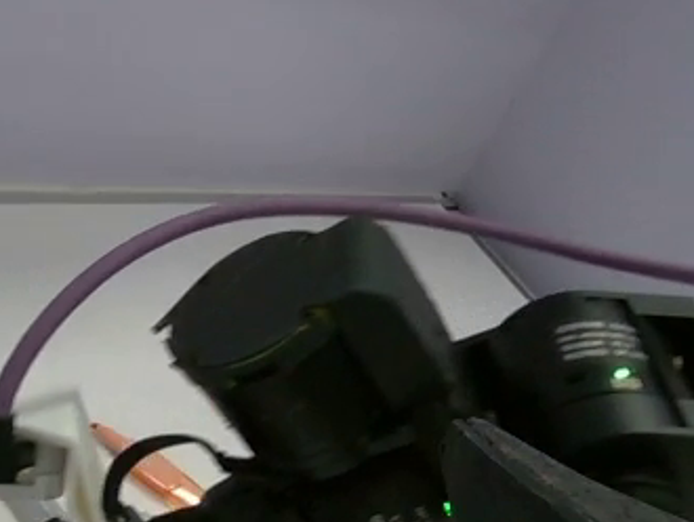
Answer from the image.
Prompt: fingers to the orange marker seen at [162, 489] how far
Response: 17.6 inches.

